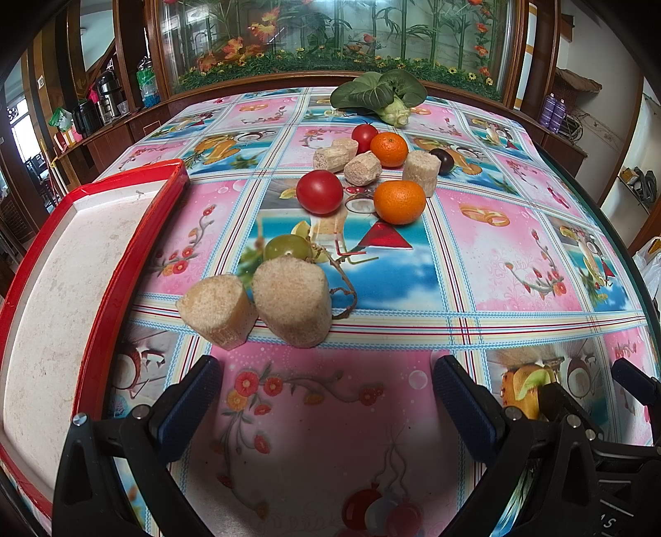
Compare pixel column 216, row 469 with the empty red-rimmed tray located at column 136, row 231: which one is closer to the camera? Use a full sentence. Of pixel column 216, row 469 and the empty red-rimmed tray located at column 136, row 231, the shallower in depth is pixel column 216, row 469.
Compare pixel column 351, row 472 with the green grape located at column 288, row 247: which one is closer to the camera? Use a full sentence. Of pixel column 351, row 472 and the green grape located at column 288, row 247, the shallower in depth is pixel column 351, row 472.
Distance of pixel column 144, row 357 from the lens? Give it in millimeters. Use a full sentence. Along the camera's viewing axis, pixel column 144, row 357 is 110 millimeters out.
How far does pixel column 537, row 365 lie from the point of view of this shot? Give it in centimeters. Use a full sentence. From the lens, pixel column 537, row 365 is about 10.5 centimeters away.
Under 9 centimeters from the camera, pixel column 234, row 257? no
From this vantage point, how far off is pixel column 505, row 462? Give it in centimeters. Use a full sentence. Relative to the camera, pixel column 505, row 462 sits at a depth of 4.2 centimeters.
